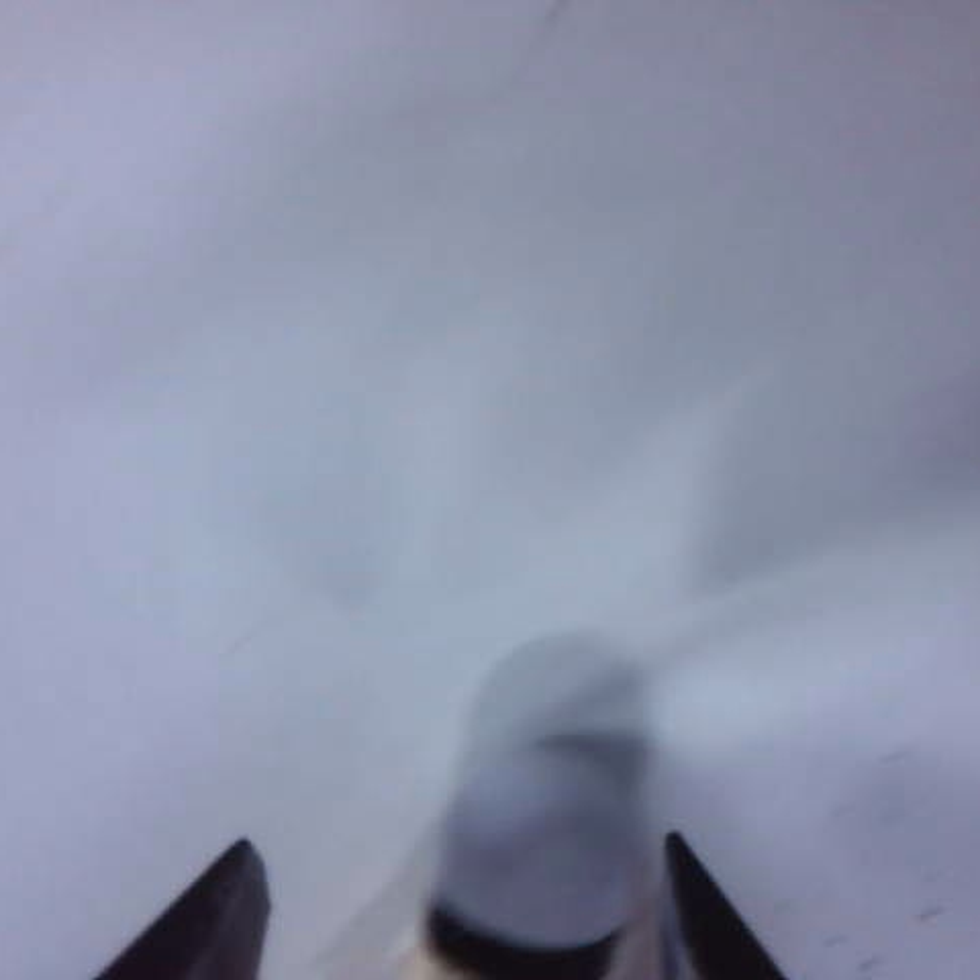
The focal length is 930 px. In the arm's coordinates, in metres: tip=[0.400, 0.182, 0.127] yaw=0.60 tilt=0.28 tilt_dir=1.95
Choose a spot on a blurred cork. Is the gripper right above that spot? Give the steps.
Blurred cork: pixel (542, 819)
Going straight down, the gripper lands at: (482, 664)
Error right in the image ≈ 0.009 m
Error up in the image ≈ -0.027 m
Image right, in the arm's axes = (cos(yaw), sin(yaw)) = (cos(0.60), sin(0.60)) = (0.825, 0.565)
Image up, in the arm's axes = (-sin(yaw), cos(yaw)) = (-0.565, 0.825)
Move = error right × image right + error up × image up = 0.009 × (0.825, 0.565) + (-0.027) × (-0.565, 0.825) = (0.023, -0.017) m
Target = tip + move = (0.400, 0.182) + (0.023, -0.017) = (0.423, 0.165) m
Distance to move = √(0.023² + (-0.017)²) = 0.029 m
Lined up (within 0.02 m)? 0.029 ≥ 0.02, so no
